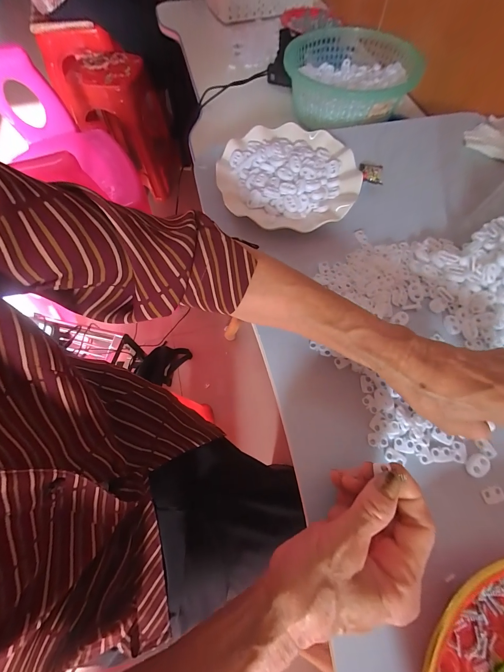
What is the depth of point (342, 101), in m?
0.467
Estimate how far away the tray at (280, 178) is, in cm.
36.5
